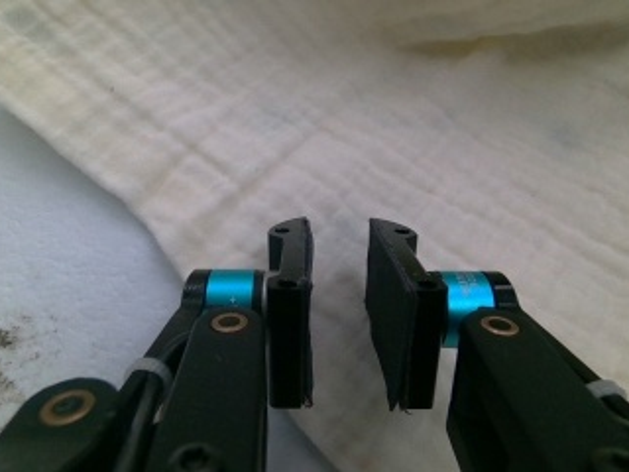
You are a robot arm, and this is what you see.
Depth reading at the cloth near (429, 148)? 4.9 inches
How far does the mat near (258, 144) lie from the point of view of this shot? 4.6 inches
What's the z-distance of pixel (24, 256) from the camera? 4.2 inches
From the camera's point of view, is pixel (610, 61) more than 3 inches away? yep
